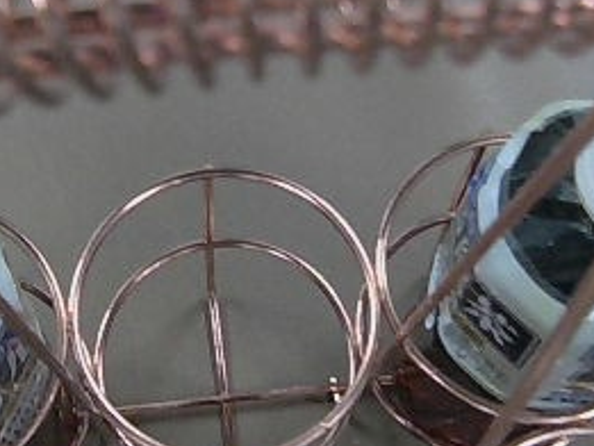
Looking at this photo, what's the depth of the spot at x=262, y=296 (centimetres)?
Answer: About 40.0 cm.
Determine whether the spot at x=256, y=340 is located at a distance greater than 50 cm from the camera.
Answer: no
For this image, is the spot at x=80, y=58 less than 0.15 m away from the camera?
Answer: yes
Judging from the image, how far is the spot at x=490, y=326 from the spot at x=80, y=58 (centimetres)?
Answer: The distance is about 17.7 cm.
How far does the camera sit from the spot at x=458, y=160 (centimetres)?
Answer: I'd say 42.7 cm.
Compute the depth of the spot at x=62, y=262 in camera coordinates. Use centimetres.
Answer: 40.2 cm from the camera.
